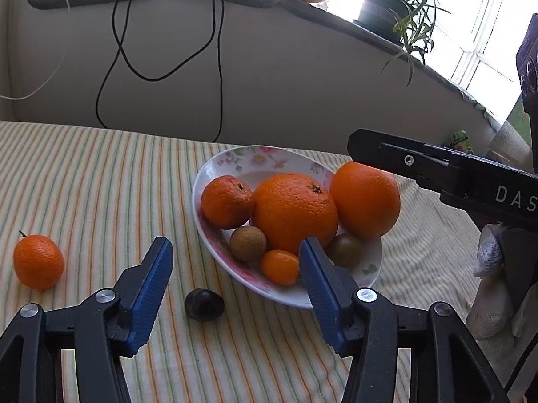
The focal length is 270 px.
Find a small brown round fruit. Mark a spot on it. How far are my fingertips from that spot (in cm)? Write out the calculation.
Where the fingertips would meet: at (235, 243), depth ≈ 13.1 cm
Small brown round fruit: at (247, 242), depth ≈ 17.1 cm
Ahead = object depth − fingertip depth = 17.1 − 13.1 = 4.0 cm
Right of the fingertips ≈ 0.7 cm
Down from the fingertips ≈ 1.0 cm
Total distance = √(ahead² + right² + down²) = √(4.0² + 0.7² + 1.0²) = 4.2 cm
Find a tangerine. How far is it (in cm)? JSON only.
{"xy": [294, 208], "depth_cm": 18.2}
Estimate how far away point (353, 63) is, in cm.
48.4
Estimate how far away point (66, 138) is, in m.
0.250
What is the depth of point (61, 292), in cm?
14.2
